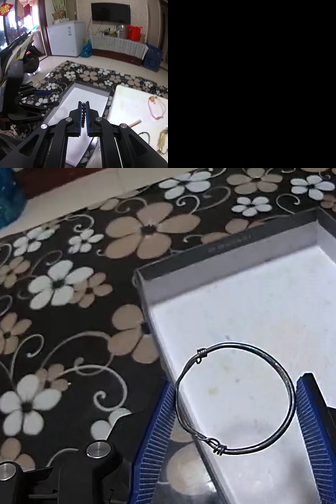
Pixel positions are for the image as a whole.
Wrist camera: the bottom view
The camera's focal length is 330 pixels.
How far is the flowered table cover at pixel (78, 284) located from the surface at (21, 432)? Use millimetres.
~150 mm
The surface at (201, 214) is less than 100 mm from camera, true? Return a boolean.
false
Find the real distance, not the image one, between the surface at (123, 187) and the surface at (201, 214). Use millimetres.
~1110 mm
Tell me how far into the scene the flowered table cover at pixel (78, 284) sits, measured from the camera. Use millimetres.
~312 mm
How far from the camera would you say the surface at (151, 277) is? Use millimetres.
~251 mm
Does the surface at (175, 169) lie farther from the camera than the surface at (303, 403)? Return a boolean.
true
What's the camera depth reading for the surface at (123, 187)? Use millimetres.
~1302 mm
